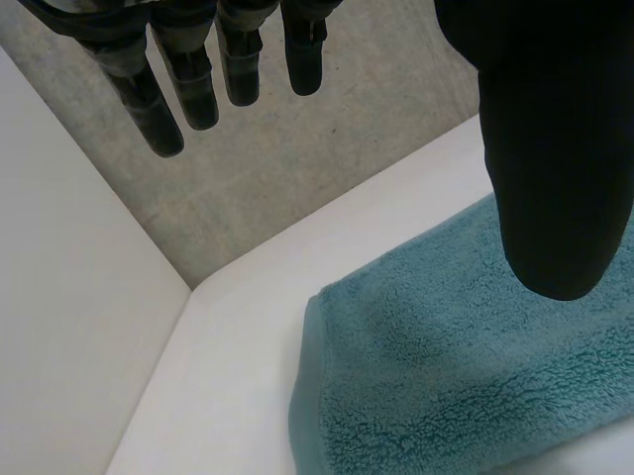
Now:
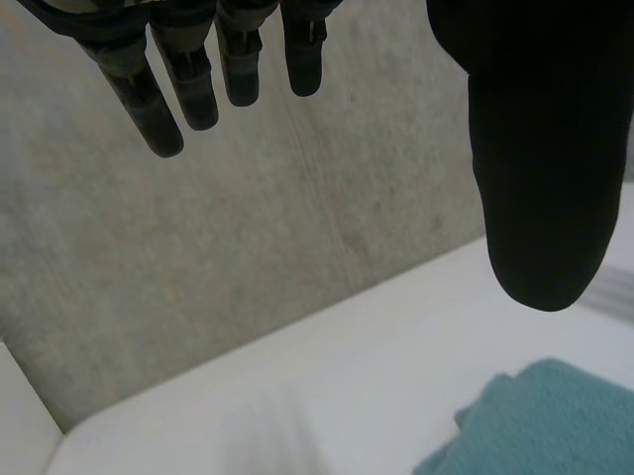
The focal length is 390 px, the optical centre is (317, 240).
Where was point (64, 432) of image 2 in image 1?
[192, 289]
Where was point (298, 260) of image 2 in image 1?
[397, 86]
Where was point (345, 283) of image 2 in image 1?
[454, 108]
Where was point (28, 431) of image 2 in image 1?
[160, 279]
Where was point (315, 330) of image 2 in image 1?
[426, 157]
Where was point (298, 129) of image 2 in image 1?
out of view
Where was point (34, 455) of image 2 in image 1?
[170, 298]
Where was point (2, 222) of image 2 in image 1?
[96, 83]
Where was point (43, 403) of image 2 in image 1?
[169, 263]
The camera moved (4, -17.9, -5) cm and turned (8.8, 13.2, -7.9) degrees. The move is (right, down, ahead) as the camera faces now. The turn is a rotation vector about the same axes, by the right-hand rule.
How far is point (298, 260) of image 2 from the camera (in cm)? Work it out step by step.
In image 1: (397, 86)
Lens distortion: small
With the camera's turn undone = (397, 86) rotated by (-8.8, -13.2, 7.9) degrees = (320, 160)
Shift in y = 160 - 260 = -100 px
Pixels from centre = 160 - 240 = -80 px
Depth = (focal length · move down - pixels from centre · move ahead) / shift = (390 · (-17.9) - (-80) · (-5)) / (-100) = (-6981 - 400) / (-100) = -7381 / (-100) = 73.8 cm
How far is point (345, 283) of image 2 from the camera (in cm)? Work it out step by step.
In image 1: (454, 108)
Lens distortion: small
With the camera's turn undone = (454, 108) rotated by (-8.8, -13.2, 7.9) degrees = (367, 189)
Shift in y = 189 - 283 = -94 px
Pixels from centre = 189 - 240 = -51 px
Depth = (focal length · move down - pixels from centre · move ahead) / shift = (390 · (-17.9) - (-51) · (-5)) / (-94) = (-6981 - 255) / (-94) = -7236 / (-94) = 77.0 cm
